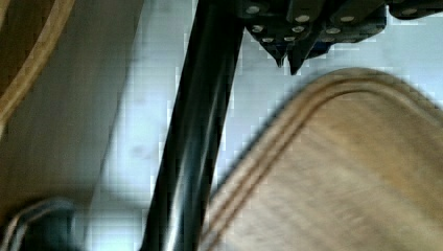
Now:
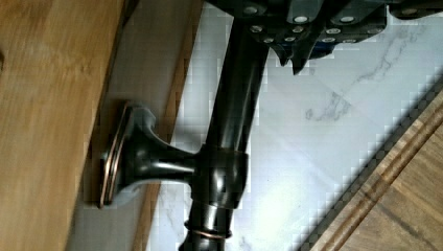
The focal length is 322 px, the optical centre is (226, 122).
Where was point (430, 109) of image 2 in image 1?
[262, 146]
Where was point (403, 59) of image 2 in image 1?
[243, 88]
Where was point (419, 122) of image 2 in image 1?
[249, 161]
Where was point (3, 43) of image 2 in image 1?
out of view
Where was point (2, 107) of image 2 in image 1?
out of view
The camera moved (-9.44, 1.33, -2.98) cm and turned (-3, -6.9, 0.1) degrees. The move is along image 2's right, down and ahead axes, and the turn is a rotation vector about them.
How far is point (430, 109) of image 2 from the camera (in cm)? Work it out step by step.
In image 1: (262, 146)
Lens distortion: small
Without the rotation = (262, 146) rotated by (3, 6.9, -0.1) degrees = (302, 129)
Shift in x = 302 − 430 = -128 px
Pixels from centre = 302 − 226 = 76 px
Depth = (focal length × move right − pixels from centre × move ahead) / shift = (322 × (-9.44) − 76 × (-2.98)) / (-128) = (-3039.68 − (-226.48)) / (-128) = -2813.2 / (-128) = 22.0 cm
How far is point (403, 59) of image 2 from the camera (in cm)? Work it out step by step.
In image 1: (243, 88)
Lens distortion: small
Without the rotation = (243, 88) rotated by (3, 6.9, -0.1) degrees = (283, 70)
Shift in x = 283 − 403 = -120 px
Pixels from centre = 283 − 226 = 57 px
Depth = (focal length × move right − pixels from centre × move ahead) / shift = (322 × (-9.44) − 57 × (-2.98)) / (-120) = (-3039.68 − (-169.86)) / (-120) = -2869.82 / (-120) = 23.9 cm
